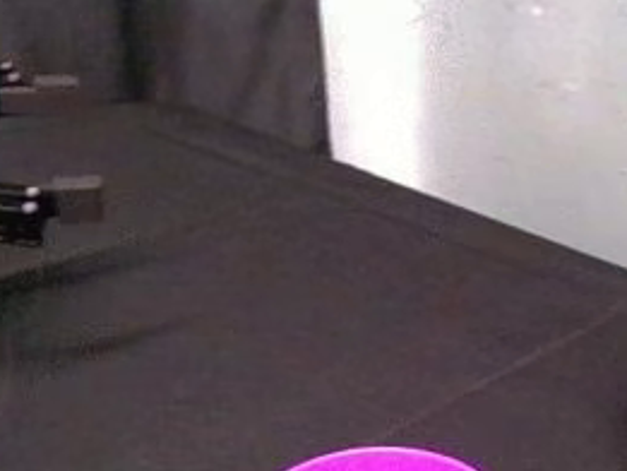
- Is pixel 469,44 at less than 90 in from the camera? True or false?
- true
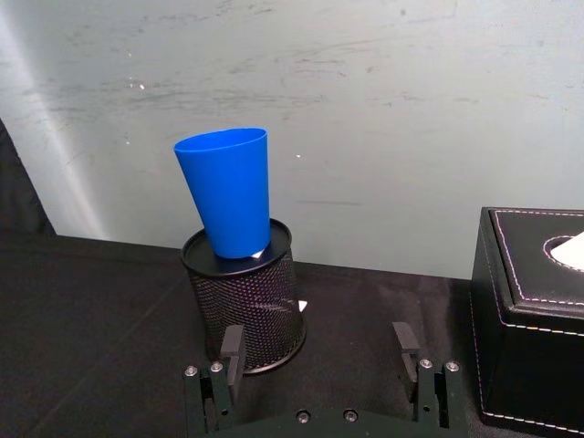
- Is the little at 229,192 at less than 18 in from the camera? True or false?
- true
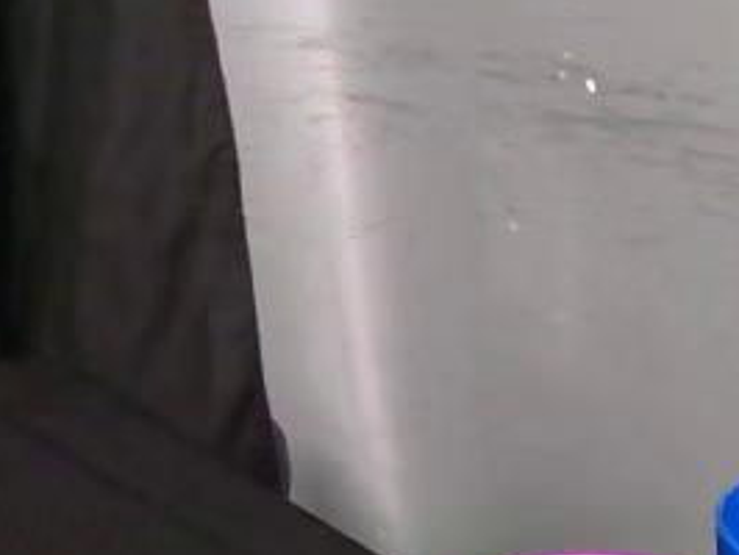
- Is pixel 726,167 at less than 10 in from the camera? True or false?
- false
